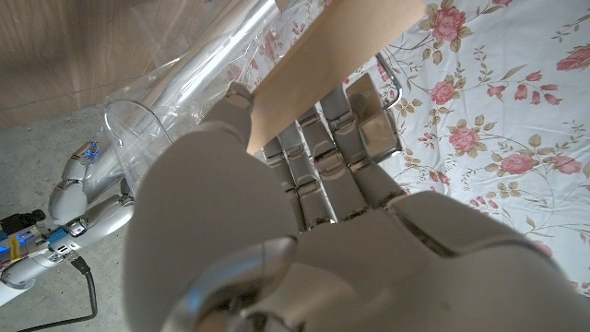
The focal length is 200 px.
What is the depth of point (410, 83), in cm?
52.6
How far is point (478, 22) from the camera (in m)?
0.395
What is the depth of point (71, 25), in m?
0.306
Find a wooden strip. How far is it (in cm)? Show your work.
Pixel: (324, 68)
Endpoints: (302, 35), (341, 82)
Size in pixels = sqrt((341 - 302)^2 + (82 - 35)^2) = 61 px
Physical size ≈ 3.0 cm
Distance from the camera = focal length * physical size / size in pixels = 200 * 3.0 / 61 = 9.8 cm
